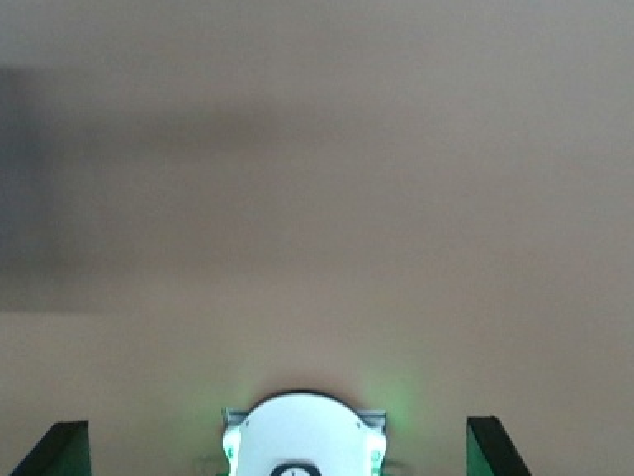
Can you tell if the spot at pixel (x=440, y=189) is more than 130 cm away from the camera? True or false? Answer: false
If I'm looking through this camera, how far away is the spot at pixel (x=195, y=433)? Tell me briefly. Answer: About 76 cm from the camera.
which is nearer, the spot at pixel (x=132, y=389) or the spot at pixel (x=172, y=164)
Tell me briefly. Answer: Looks like the spot at pixel (x=172, y=164).
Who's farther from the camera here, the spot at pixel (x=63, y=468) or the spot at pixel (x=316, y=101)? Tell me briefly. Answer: Probably the spot at pixel (x=316, y=101).
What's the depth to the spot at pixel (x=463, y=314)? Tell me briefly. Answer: Around 66 cm.
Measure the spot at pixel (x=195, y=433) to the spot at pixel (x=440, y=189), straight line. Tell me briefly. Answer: roughly 42 cm
